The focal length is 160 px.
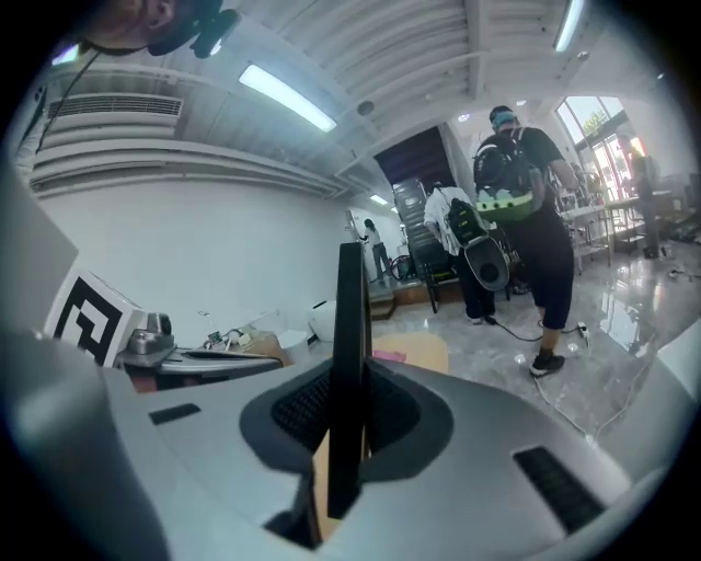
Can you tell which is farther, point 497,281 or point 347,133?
point 347,133

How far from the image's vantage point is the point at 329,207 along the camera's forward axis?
3.366m

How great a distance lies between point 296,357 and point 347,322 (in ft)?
5.072

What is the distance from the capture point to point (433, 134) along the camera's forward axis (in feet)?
6.930

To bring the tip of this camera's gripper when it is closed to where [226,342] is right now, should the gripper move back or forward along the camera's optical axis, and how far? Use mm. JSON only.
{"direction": "forward", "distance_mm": 897}

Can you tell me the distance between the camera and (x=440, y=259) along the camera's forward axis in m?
2.404

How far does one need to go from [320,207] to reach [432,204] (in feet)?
7.527

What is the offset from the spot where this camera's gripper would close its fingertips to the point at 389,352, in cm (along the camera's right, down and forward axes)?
(20.0, 31.7, 65.9)

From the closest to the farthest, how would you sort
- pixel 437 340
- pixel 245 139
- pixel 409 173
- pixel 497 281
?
pixel 437 340 → pixel 497 281 → pixel 245 139 → pixel 409 173

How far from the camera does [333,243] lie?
125.74 inches

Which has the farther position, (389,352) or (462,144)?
(462,144)

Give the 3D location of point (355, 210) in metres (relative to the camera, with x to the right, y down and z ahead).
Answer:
(0.142, -1.815, 4.322)

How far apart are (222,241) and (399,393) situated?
207.7cm

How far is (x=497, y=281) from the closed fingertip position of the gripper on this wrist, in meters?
1.574

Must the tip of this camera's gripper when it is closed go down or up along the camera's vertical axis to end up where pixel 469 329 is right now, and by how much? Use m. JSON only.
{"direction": "down", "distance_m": 0.436}

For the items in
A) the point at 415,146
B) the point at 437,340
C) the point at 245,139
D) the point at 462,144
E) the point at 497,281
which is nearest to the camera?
the point at 437,340

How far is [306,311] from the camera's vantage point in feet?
7.460

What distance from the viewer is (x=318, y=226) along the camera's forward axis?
2.931 metres

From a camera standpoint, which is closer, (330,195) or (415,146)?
(415,146)

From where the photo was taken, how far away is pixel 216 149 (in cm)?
112.3

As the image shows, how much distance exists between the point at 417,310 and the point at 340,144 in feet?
9.249

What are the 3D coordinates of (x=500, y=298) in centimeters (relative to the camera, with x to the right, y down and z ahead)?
(179.2, 25.3, 157.3)

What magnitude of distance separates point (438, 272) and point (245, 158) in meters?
2.959

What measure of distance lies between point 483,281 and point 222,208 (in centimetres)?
277.0

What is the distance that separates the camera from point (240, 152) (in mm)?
1359

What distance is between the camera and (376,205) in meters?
5.095

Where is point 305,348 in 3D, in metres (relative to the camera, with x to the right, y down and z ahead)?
(-0.430, 0.681, 1.473)
